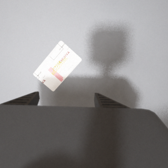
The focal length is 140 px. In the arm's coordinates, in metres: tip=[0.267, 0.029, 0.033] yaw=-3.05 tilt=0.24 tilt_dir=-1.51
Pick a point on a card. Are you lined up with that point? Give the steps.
Card: at (57, 66)
Where the gripper would land: (70, 76)
Offset right in the picture ≈ -0.026 m
Offset up in the picture ≈ 0.020 m
Picture right, in the arm's axes = (cos(yaw), sin(yaw)) = (cos(-3.05), sin(-3.05)) = (-0.996, -0.091)
Picture up, in the arm's axes = (-sin(yaw), cos(yaw)) = (0.091, -0.996)
Move = offset right × picture right + offset up × picture up = -0.026 × (-0.996, -0.091) + 0.020 × (0.091, -0.996) = (0.028, -0.018) m
New position = tip + move = (0.267, 0.029) + (0.028, -0.018) = (0.295, 0.011) m
Distance to move = √(0.028² + (-0.018)²) = 0.033 m
Lined up (within 0.02 m)? 0.033 ≥ 0.02, so no
